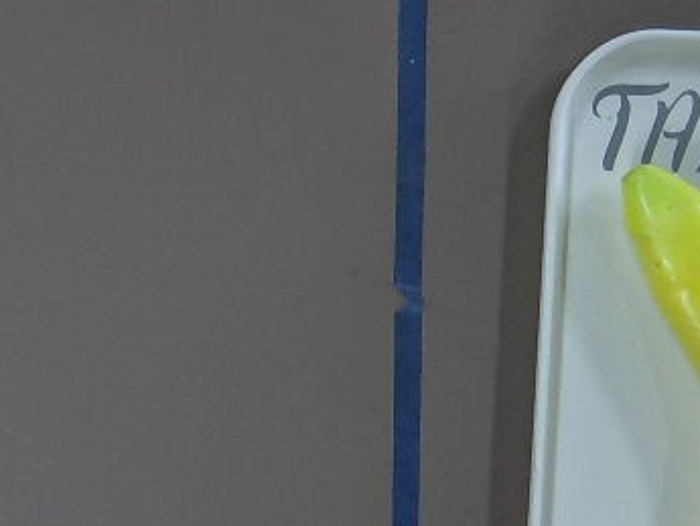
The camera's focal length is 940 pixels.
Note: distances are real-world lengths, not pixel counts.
Euclidean pixel column 698, row 147–pixel column 57, row 480	26 cm.
line length pixel column 167, row 191 to pixel column 366, row 25	9 cm.
pixel column 325, row 472 ↔ pixel column 151, row 271 distance	10 cm.
depth to pixel column 167, row 191	33 cm.
